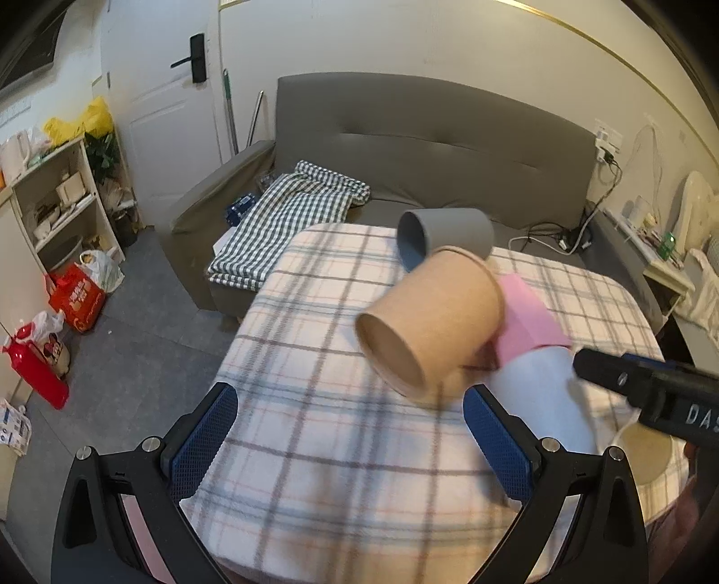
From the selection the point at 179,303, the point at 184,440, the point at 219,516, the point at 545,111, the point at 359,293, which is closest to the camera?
the point at 184,440

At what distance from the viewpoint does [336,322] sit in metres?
0.253

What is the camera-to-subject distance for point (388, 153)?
0.793 metres

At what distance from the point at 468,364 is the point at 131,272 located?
1.576 metres

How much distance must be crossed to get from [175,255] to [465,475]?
745 mm

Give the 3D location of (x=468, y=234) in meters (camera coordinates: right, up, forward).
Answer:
(0.126, 0.078, 0.267)

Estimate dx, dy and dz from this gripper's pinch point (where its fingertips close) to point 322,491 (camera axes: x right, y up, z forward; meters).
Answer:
(-0.017, -0.085, 0.021)

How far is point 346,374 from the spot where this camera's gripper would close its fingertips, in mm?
87

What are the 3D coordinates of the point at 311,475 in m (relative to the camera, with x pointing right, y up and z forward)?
(-0.025, -0.112, 0.158)

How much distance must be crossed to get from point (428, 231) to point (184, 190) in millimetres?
1466

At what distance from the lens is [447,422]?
18.6 cm

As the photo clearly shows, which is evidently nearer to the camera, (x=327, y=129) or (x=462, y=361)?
(x=462, y=361)

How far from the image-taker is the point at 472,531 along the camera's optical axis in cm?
12.5

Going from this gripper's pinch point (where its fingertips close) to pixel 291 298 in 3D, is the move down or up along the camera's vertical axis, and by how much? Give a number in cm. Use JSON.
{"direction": "up", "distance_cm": 4.3}

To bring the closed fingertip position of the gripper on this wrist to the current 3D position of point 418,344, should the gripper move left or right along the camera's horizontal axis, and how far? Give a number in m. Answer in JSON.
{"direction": "right", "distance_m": 0.040}

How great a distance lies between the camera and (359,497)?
14.9 centimetres

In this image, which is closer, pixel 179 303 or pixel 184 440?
pixel 184 440

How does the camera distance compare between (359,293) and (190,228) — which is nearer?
(359,293)

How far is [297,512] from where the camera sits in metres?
0.139

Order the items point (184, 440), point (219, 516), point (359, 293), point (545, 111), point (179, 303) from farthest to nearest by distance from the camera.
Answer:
point (179, 303), point (545, 111), point (359, 293), point (219, 516), point (184, 440)

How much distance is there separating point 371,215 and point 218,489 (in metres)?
0.790

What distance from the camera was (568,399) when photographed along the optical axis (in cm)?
12.0

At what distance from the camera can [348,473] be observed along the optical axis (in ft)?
0.526

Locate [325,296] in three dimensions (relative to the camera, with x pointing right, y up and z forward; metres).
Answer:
(-0.024, 0.011, 0.275)

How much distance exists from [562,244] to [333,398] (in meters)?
0.974

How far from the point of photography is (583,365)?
105 mm

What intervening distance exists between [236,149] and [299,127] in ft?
0.993
